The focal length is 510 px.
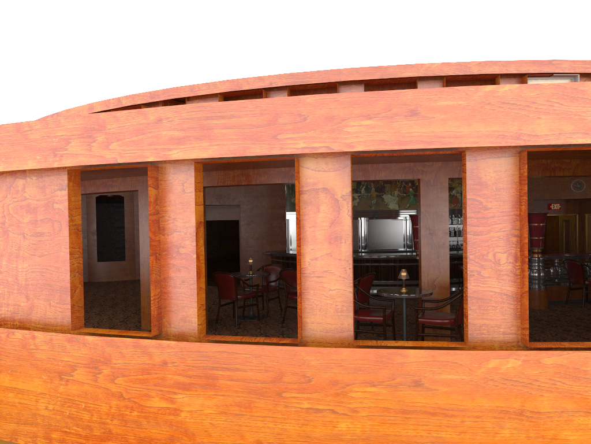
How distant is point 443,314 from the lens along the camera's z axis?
5.95 metres

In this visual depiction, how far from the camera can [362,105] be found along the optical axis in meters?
3.77

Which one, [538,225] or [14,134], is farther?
[538,225]

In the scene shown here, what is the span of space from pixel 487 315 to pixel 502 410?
0.68 metres

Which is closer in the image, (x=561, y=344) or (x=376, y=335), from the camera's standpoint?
(x=561, y=344)

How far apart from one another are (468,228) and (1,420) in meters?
4.58

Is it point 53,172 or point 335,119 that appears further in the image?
point 53,172

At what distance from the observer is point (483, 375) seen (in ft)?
12.1

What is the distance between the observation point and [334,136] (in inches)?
150

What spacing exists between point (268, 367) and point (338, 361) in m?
0.55

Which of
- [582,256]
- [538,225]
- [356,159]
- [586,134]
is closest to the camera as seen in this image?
[586,134]

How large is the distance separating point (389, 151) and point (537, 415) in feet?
7.22

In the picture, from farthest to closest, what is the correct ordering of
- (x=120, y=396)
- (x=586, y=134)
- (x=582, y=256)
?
(x=582, y=256) > (x=120, y=396) > (x=586, y=134)

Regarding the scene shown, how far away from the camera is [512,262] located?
387cm

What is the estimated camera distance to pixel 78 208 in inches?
183

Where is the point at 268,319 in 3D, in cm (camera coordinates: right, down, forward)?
(-44, 143, 812)

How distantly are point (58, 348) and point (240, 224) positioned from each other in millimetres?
11363

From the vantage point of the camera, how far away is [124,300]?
34.1ft

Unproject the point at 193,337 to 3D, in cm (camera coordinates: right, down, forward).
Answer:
(-87, 92, 435)

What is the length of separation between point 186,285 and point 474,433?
8.28ft

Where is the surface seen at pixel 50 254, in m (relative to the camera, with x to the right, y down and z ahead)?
(-2.32, 0.24, 4.84)

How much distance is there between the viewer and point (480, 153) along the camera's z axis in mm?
3871

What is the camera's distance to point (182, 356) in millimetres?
4135
